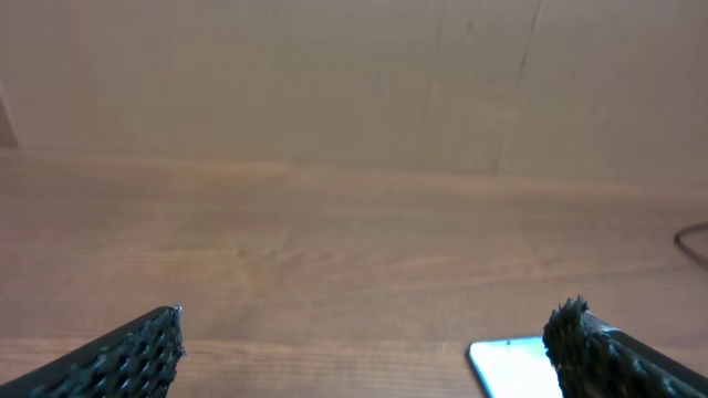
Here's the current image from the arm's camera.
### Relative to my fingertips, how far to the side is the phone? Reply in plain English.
That's 12.7 cm to the right.

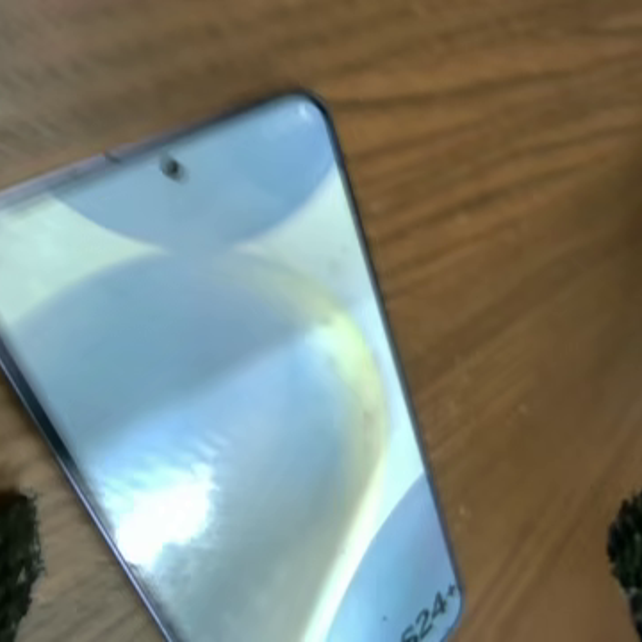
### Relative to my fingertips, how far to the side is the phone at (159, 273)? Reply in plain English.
That's 2.4 cm to the left.

